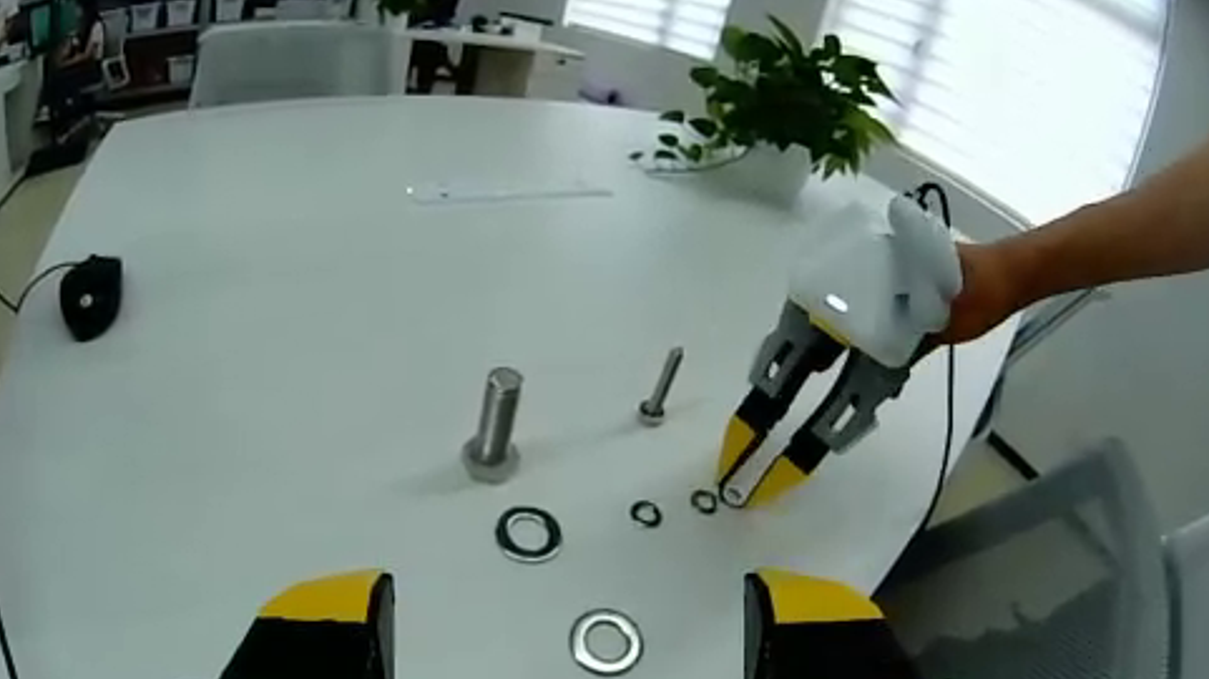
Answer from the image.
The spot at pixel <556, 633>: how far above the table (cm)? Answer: around 0.0 cm
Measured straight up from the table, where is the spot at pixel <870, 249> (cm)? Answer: around 18.7 cm
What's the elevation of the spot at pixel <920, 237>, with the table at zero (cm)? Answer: around 20.5 cm
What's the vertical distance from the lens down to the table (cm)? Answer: around 24.3 cm
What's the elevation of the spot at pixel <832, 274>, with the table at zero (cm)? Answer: around 16.9 cm
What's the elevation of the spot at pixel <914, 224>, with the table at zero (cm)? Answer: around 20.8 cm
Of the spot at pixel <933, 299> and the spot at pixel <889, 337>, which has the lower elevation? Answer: the spot at pixel <889, 337>
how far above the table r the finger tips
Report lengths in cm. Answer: around 13.0 cm
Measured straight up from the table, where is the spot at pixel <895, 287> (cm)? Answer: around 17.8 cm
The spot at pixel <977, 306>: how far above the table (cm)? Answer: around 17.7 cm
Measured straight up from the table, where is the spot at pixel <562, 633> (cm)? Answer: around 0.0 cm
